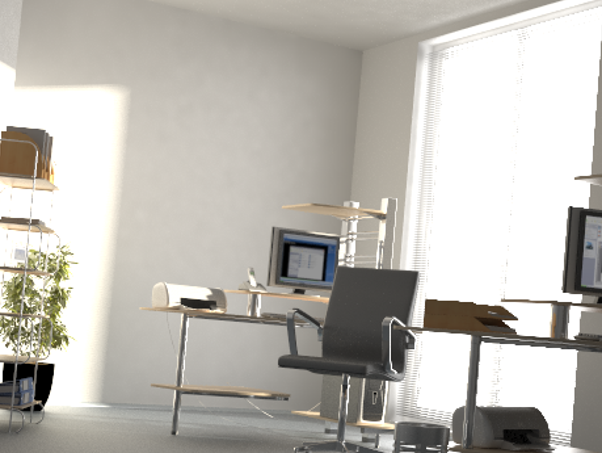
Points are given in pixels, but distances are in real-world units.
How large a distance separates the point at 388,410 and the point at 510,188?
1995 mm

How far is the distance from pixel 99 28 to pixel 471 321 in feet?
16.0

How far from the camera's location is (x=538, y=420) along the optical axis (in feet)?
15.5

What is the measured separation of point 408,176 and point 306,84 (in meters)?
1.19

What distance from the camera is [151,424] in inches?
289

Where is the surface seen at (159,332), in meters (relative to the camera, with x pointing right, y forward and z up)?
(-1.05, 8.65, -0.79)

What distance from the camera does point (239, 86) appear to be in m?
9.05

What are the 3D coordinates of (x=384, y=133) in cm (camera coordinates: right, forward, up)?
(66, 917, 73)

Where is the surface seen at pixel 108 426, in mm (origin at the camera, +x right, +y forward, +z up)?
(-1162, 7030, -1205)

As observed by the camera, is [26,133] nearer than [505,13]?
Yes

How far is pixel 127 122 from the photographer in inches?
338

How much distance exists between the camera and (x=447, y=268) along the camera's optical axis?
8.33m

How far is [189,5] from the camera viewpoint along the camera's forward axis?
28.7ft

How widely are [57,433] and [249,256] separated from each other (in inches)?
117

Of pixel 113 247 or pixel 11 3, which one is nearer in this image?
pixel 11 3

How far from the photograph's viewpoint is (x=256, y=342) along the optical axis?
9.04 metres

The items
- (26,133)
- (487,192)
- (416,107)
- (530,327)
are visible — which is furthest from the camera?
(416,107)

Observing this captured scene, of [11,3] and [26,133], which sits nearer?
[26,133]

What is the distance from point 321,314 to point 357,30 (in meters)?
2.25

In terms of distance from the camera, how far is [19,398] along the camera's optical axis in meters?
6.41

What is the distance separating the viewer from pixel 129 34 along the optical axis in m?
8.63

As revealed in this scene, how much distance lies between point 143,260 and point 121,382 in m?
0.91

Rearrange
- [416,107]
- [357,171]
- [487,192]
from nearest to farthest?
1. [487,192]
2. [416,107]
3. [357,171]
